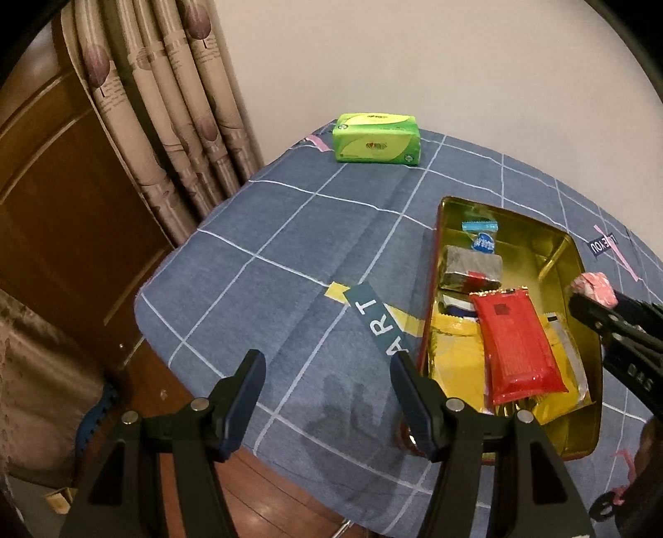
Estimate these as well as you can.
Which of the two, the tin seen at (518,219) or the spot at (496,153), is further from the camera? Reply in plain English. Comparing the tin seen at (518,219) with the spot at (496,153), the object at greater depth is the spot at (496,153).
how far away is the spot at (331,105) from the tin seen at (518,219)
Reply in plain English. The estimated distance from the spot at (331,105) to the tin seen at (518,219) is 514 millimeters.
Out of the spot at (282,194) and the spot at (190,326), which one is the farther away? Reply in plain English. Comparing the spot at (282,194) with the spot at (190,326), the object at greater depth is the spot at (282,194).
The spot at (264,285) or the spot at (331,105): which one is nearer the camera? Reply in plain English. From the camera's viewpoint, the closer of the spot at (264,285) and the spot at (331,105) is the spot at (264,285).
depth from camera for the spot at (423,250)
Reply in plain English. The spot at (423,250) is at a depth of 256 millimeters.
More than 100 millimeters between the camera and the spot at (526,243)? Yes
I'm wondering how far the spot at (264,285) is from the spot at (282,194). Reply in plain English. distance from the spot at (282,194) to the spot at (264,285) is roughly 159 millimeters
